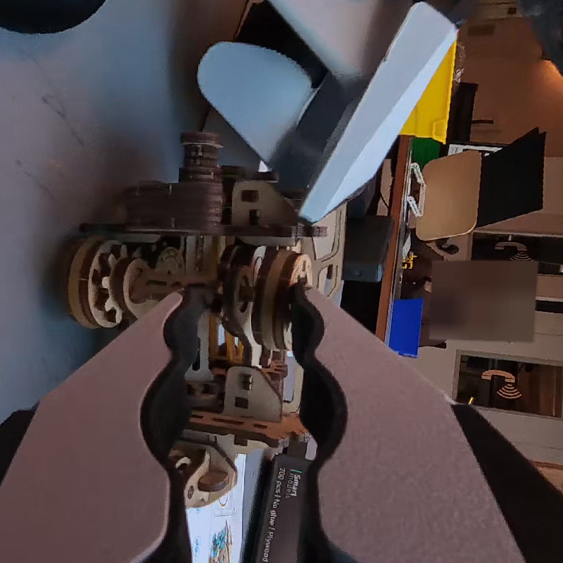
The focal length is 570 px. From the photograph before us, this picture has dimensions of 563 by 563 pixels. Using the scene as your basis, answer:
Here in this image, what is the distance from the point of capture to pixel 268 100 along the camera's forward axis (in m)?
0.228

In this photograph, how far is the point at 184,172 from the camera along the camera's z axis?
16.6cm

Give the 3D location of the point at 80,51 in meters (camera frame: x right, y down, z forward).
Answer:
(-0.060, -0.066, 0.174)

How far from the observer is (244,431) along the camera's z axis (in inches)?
6.29

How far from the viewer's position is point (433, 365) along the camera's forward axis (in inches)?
188.65

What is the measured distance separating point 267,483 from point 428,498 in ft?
1.225

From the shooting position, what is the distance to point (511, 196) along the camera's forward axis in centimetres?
205.0

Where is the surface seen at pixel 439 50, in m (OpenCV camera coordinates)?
(0.042, -0.060, 0.163)

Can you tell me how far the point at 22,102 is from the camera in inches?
5.91

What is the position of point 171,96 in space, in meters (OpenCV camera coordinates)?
(-0.044, -0.072, 0.234)

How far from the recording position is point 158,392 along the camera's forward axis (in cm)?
9.7

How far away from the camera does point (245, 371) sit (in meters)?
0.163

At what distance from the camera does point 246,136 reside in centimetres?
22.9
